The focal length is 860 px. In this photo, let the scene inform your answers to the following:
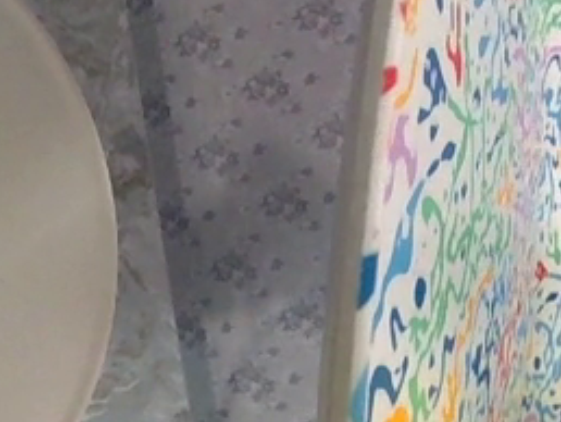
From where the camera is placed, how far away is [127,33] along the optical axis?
0.794 metres

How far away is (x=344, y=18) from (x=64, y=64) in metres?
0.561

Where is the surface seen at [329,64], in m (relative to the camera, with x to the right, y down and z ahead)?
(0.047, -0.141, 0.817)

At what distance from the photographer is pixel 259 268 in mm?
862

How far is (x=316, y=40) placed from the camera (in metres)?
0.819

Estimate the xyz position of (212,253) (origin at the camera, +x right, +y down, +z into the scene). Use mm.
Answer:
(-69, 43, 879)

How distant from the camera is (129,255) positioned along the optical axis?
0.751 m

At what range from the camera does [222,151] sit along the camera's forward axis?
865 mm

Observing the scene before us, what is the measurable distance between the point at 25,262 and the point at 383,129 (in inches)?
9.00

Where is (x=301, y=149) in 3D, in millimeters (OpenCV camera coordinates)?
(21, -61, 835)

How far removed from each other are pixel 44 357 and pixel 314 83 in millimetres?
580

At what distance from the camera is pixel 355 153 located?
69 mm

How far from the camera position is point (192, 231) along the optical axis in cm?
88.5

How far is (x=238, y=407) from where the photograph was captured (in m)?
0.884

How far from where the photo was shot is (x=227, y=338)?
88.2cm
